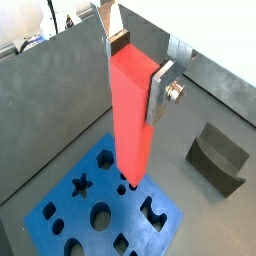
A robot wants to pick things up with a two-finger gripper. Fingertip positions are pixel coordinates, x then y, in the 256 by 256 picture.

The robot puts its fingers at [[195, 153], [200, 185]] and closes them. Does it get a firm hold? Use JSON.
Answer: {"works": false, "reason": "finger_hits_object"}

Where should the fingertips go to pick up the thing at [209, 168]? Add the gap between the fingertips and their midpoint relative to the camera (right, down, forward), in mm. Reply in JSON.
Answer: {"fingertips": [[210, 184], [225, 169]], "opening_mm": 55, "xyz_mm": [222, 85, 370]}

